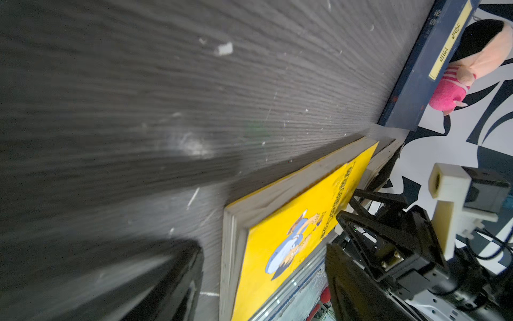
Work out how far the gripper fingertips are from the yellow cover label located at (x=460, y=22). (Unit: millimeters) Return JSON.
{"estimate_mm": 391}
